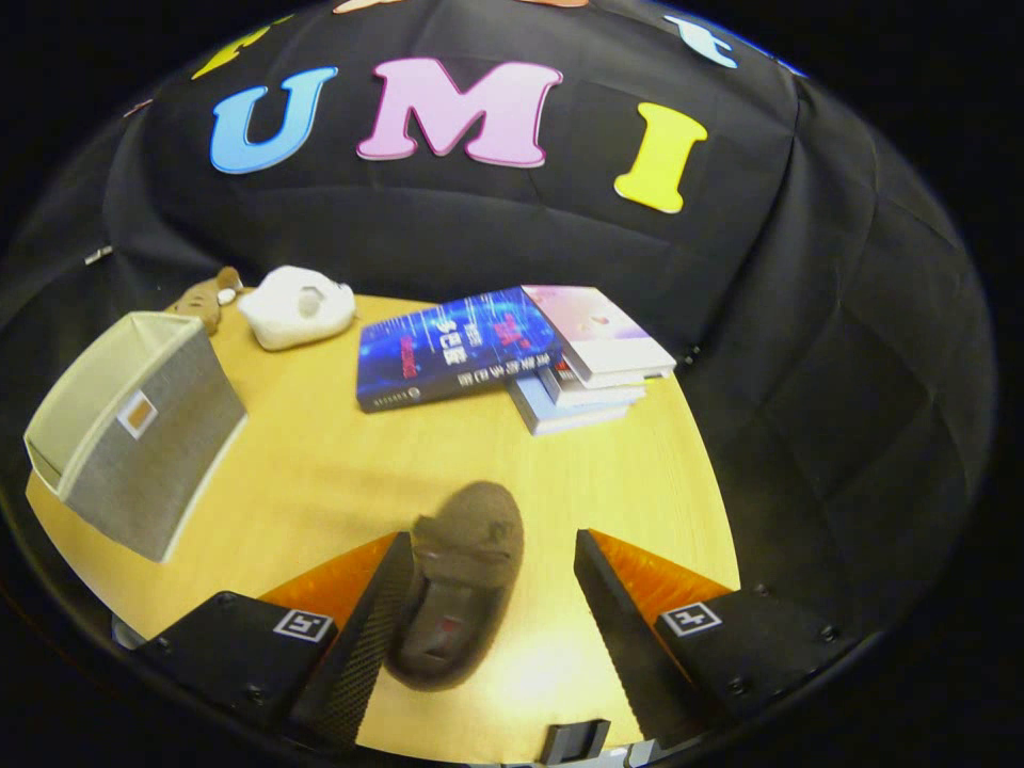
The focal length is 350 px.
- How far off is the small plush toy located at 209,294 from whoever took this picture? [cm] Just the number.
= 52.2
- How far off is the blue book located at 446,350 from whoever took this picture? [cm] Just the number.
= 44.3
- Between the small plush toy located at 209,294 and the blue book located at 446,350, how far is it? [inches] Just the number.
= 22.5
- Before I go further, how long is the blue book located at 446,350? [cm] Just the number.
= 26.2
